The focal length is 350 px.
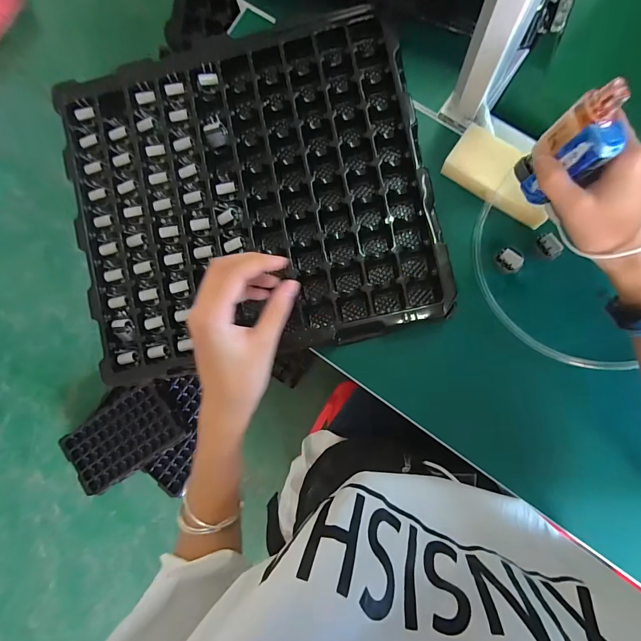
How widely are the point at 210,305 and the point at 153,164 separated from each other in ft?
0.854

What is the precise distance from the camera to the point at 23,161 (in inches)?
55.37

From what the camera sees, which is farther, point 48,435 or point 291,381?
point 48,435

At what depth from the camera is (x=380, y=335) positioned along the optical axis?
37.6 cm

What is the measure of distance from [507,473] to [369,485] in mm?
184

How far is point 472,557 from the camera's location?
270mm

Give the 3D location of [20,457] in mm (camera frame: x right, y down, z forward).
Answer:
(-1068, 493, 1266)

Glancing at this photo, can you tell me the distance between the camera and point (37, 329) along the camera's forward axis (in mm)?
1329

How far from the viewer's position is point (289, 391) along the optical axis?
1105mm

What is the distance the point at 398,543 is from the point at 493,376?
208mm

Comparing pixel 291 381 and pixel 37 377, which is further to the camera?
pixel 37 377

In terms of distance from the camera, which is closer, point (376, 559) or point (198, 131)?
point (376, 559)

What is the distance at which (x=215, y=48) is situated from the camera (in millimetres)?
416

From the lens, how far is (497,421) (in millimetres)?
378

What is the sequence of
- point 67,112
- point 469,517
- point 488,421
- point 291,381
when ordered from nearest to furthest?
point 469,517
point 488,421
point 67,112
point 291,381

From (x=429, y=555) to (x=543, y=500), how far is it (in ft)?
0.597

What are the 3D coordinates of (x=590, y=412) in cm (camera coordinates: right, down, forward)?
(27.8, 9.5, 34.3)

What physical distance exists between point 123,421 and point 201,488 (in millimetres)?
1020

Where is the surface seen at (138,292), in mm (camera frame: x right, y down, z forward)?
(-204, -30, 405)

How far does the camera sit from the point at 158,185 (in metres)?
0.419

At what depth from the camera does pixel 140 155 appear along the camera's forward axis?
0.416 meters

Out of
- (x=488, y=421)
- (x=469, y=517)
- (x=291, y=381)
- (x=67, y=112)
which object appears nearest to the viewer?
(x=469, y=517)

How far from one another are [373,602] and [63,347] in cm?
152.0
